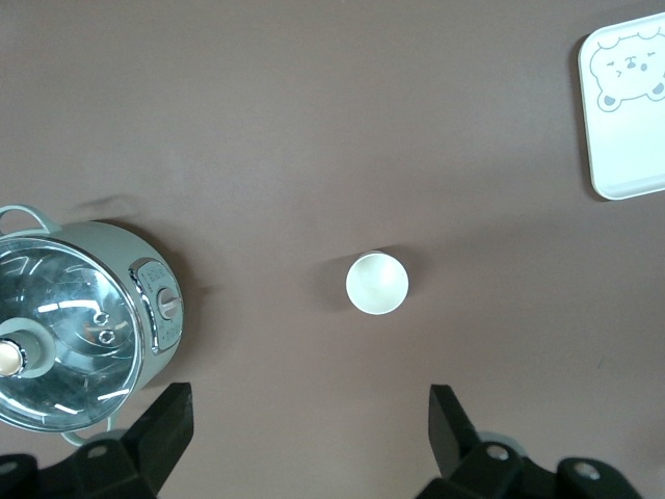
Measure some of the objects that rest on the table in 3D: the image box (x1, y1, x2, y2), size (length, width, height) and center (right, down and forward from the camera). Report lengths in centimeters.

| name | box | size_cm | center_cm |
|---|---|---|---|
| white cup | [346, 251, 408, 315] | [7.9, 7.7, 4.7] | [6.1, 4.5, 55.6] |

